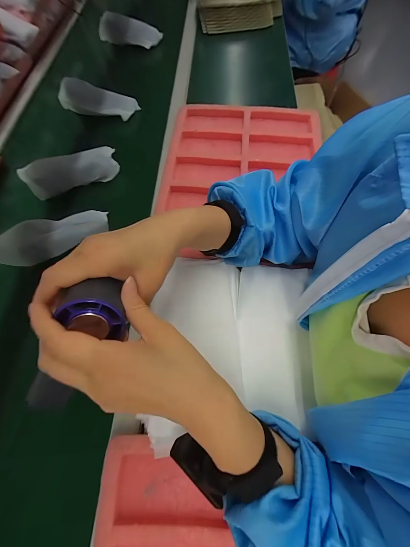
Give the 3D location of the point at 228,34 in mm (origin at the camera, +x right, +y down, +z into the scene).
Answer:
(77, -778, 752)

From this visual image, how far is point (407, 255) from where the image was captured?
0.175 metres

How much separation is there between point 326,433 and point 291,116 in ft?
2.054

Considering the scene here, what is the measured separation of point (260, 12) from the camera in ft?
2.466

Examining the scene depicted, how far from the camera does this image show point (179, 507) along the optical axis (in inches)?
10.93

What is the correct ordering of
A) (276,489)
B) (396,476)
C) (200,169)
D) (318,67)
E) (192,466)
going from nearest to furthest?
(396,476) → (276,489) → (192,466) → (200,169) → (318,67)

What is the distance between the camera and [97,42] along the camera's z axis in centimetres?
87.0

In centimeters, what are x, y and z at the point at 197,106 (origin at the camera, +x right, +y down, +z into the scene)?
(-1.9, -40.5, 56.1)

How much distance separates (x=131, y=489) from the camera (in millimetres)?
284

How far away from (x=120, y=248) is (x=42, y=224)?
316mm

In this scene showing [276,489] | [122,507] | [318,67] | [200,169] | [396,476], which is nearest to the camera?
[396,476]

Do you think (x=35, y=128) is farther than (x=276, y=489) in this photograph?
Yes

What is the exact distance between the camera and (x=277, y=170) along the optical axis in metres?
0.497

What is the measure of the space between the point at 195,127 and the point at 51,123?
56.9 centimetres

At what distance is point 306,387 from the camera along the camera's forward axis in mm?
300

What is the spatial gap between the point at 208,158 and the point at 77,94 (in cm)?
37.6

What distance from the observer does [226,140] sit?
53.1cm

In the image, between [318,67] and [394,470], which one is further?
[318,67]

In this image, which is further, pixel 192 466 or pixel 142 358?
pixel 192 466

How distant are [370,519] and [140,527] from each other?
246 mm

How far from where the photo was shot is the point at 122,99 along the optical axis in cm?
58.8

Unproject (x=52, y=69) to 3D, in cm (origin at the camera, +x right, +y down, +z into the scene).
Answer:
(-48.0, -64.3, 73.0)

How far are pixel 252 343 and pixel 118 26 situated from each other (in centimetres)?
96.3
